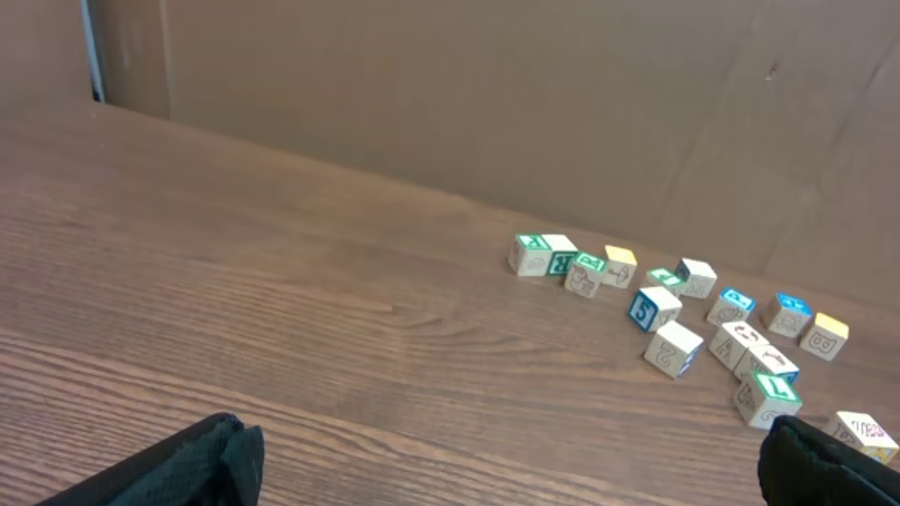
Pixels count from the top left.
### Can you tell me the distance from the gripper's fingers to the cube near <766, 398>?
34.0 centimeters in a straight line.

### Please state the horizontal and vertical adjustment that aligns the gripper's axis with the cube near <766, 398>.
Go 20.0 centimeters right and 17.4 centimeters down.

